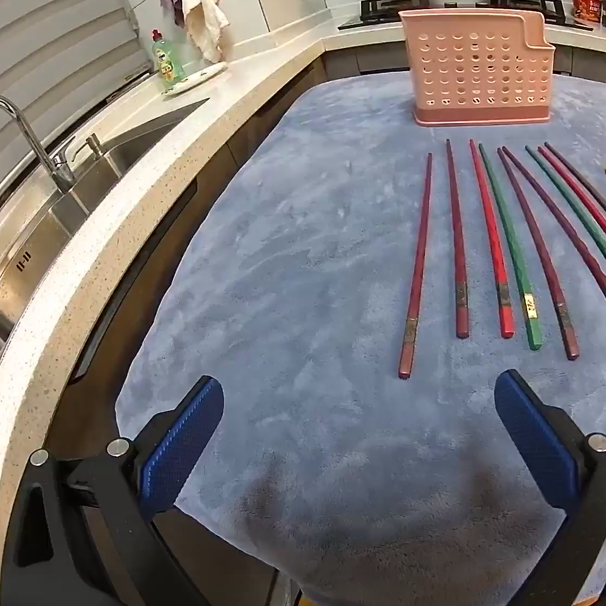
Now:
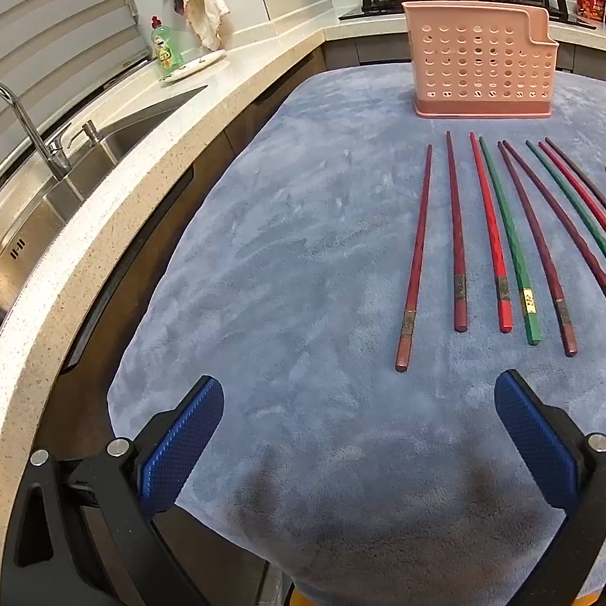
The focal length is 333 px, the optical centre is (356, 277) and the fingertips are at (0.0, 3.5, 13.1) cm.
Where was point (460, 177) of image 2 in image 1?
[460, 184]
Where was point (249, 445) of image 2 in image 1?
[254, 452]
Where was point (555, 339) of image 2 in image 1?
[556, 343]
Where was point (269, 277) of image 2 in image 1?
[273, 287]
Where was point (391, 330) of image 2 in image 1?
[394, 337]
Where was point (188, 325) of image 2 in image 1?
[193, 335]
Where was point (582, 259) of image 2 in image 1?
[583, 263]
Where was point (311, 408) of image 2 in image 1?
[316, 415]
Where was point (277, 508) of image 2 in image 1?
[283, 514]
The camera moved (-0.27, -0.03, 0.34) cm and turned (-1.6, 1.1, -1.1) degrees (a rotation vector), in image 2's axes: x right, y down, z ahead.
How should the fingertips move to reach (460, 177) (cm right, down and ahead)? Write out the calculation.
Same point in image 1: (460, 184)
Lens distortion: small
Corrected for the turn = (460, 184) rotated by (1.6, -1.1, 1.1) degrees = (456, 176)
Parallax in x = 456 − 460 = -4 px, too small to triangulate
Depth ≈ 29.0 cm
Right of the camera ≈ 9.8 cm
Down from the camera ≈ -9.3 cm
Offset = (right, down, depth) − fingertips = (9.8, -9.3, 29.0) − (0.0, 3.5, 13.1) = (9.8, -12.8, 15.9) cm
Between the fingers? no
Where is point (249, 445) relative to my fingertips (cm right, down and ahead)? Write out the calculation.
Same point in image 1: (254, 452)
Lens distortion: too large to triangulate
Depth ≈ 17.6 cm
Right of the camera ≈ -6.5 cm
Down from the camera ≈ 10.2 cm
Offset = (right, down, depth) − fingertips = (-6.5, 10.2, 17.6) − (0.0, 3.5, 13.1) = (-6.5, 6.7, 4.5) cm
Between the fingers? no
